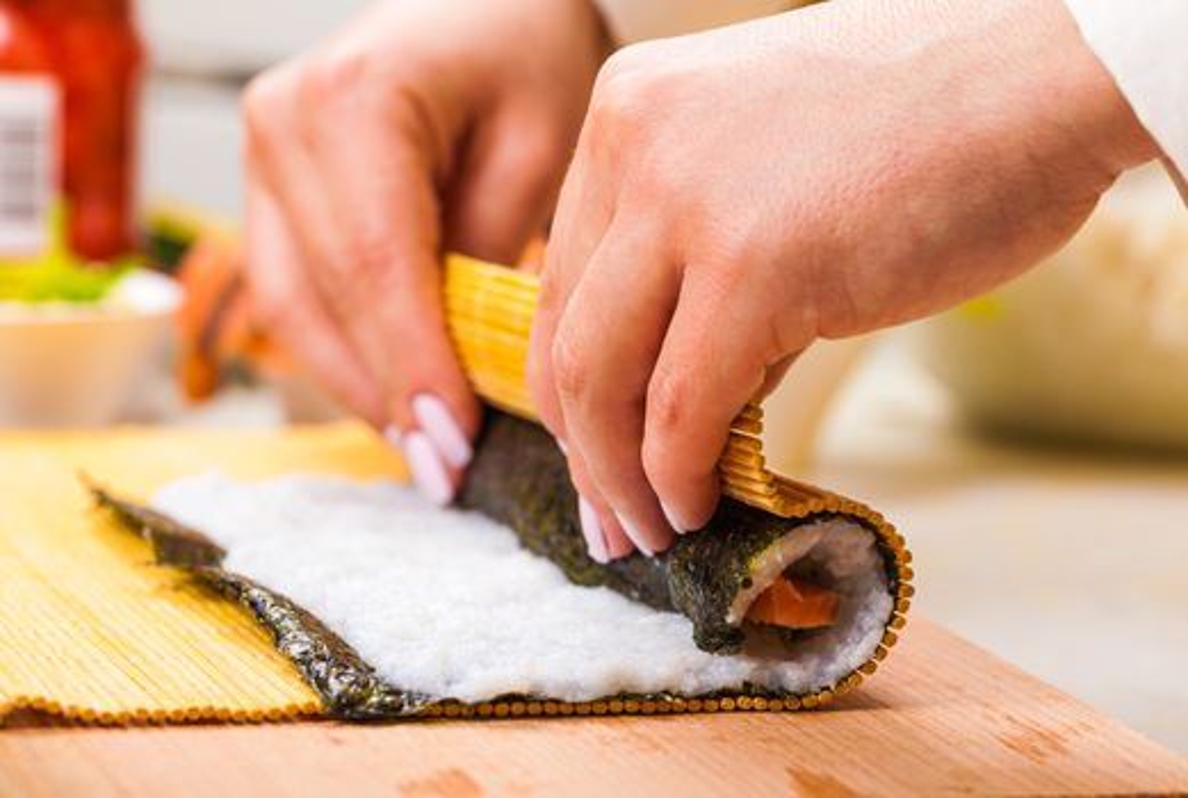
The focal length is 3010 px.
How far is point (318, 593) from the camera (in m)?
0.67
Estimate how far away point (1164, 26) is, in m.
0.54
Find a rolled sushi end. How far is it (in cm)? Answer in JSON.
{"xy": [774, 562], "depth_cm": 62.3}
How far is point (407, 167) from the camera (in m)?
0.84
